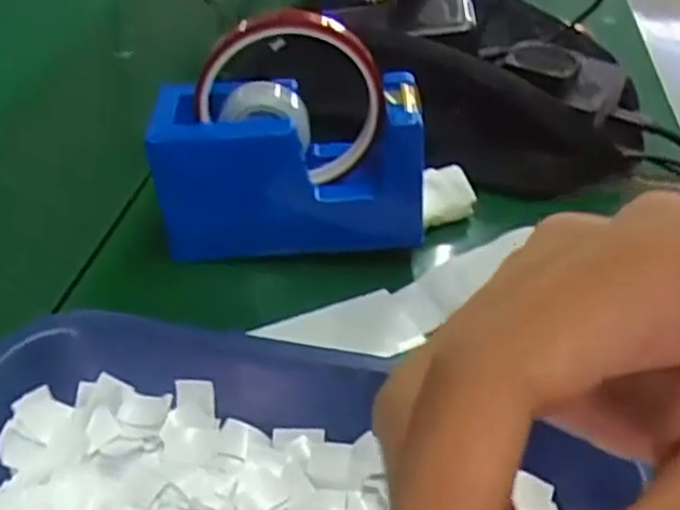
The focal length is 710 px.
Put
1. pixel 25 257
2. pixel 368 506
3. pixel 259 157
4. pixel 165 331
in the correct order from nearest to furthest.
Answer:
pixel 368 506 < pixel 165 331 < pixel 259 157 < pixel 25 257

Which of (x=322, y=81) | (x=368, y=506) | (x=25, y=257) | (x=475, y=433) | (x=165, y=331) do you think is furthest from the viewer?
(x=25, y=257)

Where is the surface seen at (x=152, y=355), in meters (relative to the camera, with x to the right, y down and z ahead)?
(-0.075, 0.040, 0.284)

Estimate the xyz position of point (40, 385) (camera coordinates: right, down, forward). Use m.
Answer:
(-0.118, 0.051, 0.277)

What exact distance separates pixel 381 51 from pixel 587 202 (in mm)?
163

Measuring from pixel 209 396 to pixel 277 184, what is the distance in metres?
0.11

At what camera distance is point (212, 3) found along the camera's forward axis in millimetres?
691

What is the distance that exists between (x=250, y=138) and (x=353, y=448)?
0.475ft

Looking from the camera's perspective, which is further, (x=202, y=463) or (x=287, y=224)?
(x=287, y=224)

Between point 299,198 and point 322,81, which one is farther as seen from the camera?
point 322,81

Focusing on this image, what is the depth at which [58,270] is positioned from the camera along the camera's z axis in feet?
3.24

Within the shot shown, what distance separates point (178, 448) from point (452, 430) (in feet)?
0.62

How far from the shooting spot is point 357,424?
0.904 ft

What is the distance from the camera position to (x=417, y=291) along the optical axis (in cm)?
35.7

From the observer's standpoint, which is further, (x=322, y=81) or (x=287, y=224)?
(x=322, y=81)

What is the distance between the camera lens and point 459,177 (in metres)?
0.40

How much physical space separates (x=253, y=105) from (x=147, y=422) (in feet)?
0.51

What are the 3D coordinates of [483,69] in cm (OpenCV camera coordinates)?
(8.9, -11.6, 44.4)

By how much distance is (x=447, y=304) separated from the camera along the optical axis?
0.35 m

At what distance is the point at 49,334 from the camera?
0.28m

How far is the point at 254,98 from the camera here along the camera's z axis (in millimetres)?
337

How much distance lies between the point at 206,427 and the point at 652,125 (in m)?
0.34

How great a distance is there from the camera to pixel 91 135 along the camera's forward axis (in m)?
0.86
